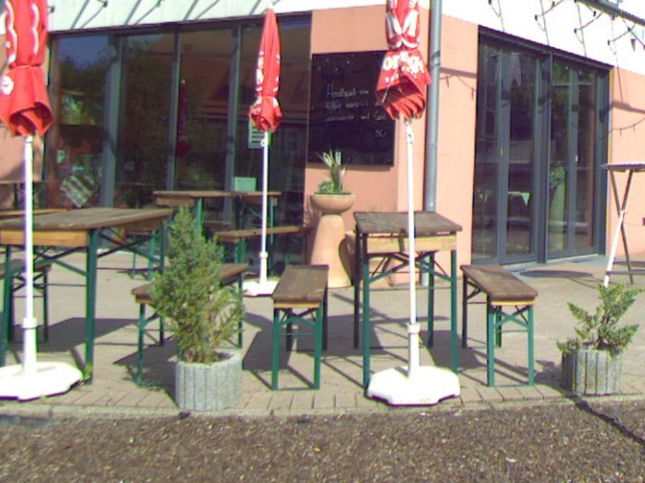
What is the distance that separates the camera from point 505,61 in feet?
33.1

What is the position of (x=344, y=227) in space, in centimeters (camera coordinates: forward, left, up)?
(848, -20, 13)

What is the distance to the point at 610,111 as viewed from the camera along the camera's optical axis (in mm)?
12091

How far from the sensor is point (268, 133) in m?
7.98

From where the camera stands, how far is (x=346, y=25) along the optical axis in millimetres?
8820

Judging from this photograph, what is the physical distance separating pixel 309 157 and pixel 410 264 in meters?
1.40

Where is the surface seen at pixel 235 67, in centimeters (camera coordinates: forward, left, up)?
(988, 88, 172)

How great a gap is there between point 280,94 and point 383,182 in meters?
1.29

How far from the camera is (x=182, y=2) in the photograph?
33.6 feet

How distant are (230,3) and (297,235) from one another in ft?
8.20

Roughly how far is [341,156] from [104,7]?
3965 mm

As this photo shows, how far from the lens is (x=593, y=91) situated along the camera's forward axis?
12.3 m

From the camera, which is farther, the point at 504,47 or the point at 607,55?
the point at 607,55

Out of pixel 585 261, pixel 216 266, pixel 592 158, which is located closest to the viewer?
pixel 216 266

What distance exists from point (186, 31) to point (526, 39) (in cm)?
375

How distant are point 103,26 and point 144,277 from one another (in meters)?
3.58

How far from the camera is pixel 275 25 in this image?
788 centimetres

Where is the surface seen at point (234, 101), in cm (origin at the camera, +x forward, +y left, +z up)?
(997, 89, 140)

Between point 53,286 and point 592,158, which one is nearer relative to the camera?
point 53,286

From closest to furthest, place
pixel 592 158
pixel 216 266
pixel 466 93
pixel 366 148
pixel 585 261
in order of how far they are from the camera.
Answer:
pixel 366 148
pixel 466 93
pixel 216 266
pixel 585 261
pixel 592 158

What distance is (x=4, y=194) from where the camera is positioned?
12.2m

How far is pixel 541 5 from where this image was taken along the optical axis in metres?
10.4

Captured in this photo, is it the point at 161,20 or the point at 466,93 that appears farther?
the point at 161,20
